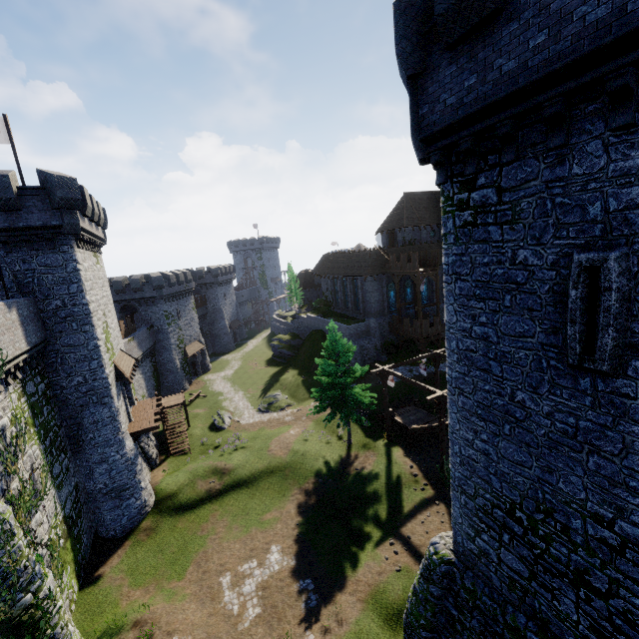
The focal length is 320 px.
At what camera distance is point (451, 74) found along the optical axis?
777 cm

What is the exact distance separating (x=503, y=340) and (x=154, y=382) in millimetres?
45183

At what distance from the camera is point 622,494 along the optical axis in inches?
261

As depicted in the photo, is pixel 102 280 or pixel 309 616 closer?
pixel 309 616

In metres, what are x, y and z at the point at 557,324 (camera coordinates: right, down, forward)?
(5.32, 0.12, 7.14)

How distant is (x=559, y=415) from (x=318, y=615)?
15.3 m

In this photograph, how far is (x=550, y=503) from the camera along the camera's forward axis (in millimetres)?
8078

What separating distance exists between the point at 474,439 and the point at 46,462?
20198mm

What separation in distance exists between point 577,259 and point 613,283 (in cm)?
75

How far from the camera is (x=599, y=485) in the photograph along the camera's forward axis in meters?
6.99

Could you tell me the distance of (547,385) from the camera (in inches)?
299

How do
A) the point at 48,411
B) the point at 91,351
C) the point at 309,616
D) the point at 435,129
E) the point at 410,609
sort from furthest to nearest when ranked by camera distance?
the point at 91,351, the point at 48,411, the point at 309,616, the point at 410,609, the point at 435,129

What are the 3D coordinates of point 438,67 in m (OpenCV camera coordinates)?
(3.01, -6.35, 8.05)

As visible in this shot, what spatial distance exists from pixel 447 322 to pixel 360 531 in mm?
16532

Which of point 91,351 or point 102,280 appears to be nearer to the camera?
point 91,351

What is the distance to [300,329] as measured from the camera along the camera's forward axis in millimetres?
56375

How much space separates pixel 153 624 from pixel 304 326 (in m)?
42.0

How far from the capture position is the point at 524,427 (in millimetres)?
8328

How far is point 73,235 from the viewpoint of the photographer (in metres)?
19.8

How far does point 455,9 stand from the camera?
6.91 meters

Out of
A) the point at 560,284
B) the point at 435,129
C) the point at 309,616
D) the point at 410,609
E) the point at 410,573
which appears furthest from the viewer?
the point at 410,573

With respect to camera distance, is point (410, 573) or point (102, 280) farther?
point (102, 280)

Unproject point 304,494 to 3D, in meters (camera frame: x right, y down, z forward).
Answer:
(-1.14, 12.87, 23.47)
